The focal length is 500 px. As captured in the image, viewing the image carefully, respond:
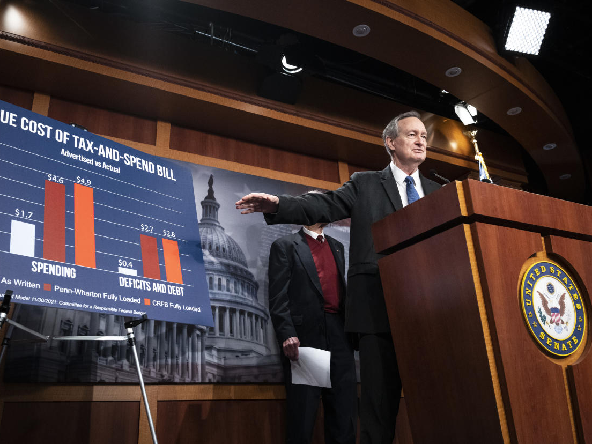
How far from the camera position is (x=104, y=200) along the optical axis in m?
1.91

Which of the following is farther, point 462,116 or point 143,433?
point 462,116

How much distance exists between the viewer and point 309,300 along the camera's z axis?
109 inches

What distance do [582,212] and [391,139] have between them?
769 mm

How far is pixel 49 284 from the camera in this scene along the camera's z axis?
5.14 ft

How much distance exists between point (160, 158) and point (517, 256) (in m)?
1.57

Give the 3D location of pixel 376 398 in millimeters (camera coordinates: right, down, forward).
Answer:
(238, 526, 1504)

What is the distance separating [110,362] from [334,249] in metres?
1.43

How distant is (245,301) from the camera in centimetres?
318

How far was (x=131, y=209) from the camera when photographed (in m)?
1.98

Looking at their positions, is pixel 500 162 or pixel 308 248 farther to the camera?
pixel 500 162

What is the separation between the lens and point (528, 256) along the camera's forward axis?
1.24 metres

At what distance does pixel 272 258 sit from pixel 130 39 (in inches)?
66.3

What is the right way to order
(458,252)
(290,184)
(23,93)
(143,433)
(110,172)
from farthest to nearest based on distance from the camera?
1. (290,184)
2. (23,93)
3. (143,433)
4. (110,172)
5. (458,252)

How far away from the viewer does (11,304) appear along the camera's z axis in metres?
2.40

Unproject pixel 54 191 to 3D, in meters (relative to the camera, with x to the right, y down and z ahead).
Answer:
(-0.85, -0.11, 1.76)

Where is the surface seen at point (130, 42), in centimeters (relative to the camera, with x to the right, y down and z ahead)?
(-106, -115, 321)

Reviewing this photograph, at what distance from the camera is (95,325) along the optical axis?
2648 mm

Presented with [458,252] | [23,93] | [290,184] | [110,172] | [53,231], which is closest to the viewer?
[458,252]

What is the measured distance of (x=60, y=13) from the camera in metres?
3.07

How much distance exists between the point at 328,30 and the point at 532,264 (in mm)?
2138

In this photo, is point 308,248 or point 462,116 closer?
point 308,248

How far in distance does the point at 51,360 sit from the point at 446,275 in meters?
2.08
